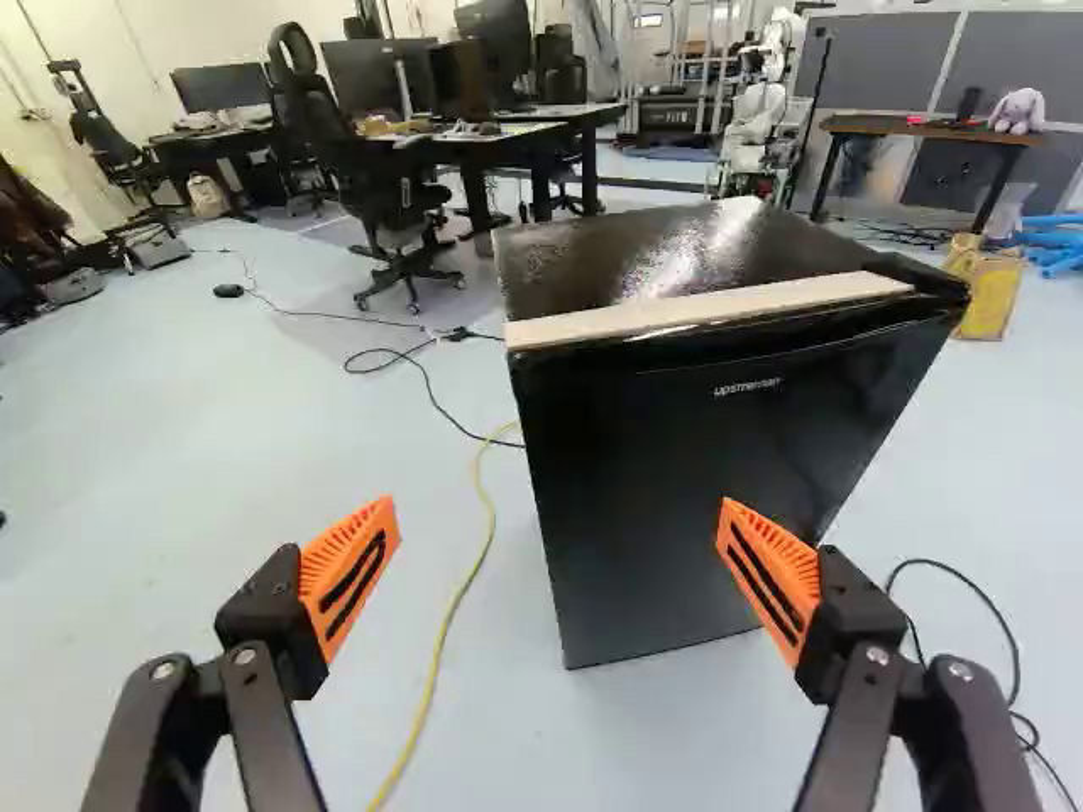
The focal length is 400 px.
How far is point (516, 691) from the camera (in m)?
0.856
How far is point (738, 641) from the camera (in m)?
0.896
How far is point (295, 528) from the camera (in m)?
1.213
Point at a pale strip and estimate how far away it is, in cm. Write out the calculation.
Pixel: (711, 312)
Edges: (504, 335), (903, 282)
Size in the image = √((903 − 504)² + (335 − 282)²) = 403 px
Physical size ≈ 42.6 cm
Distance = focal length × physical size / size in the image = 400 × 42.6 / 403 = 42.3 cm
